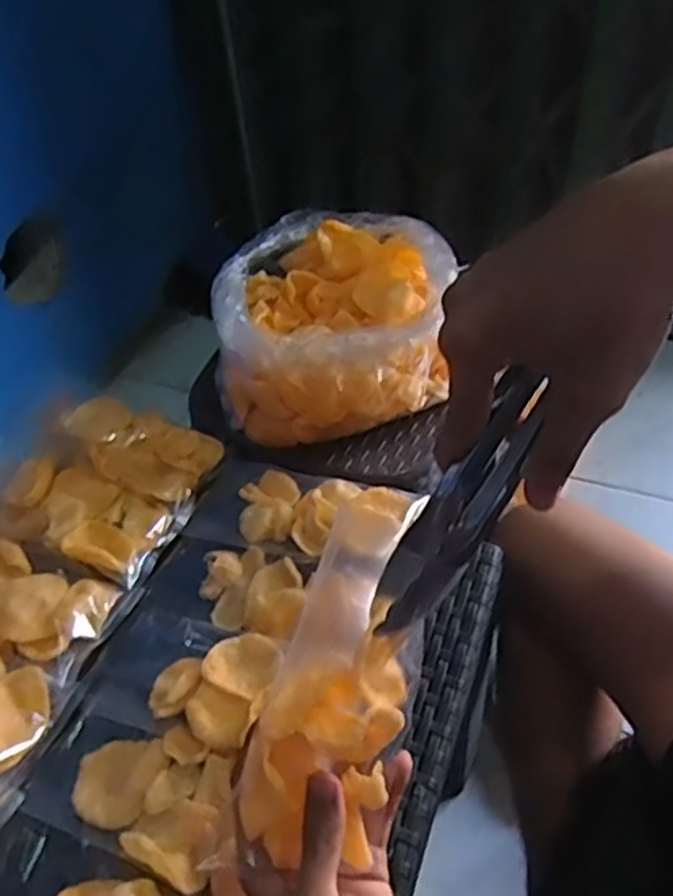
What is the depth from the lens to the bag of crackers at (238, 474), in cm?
62.7
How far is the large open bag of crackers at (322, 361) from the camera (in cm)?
70.2
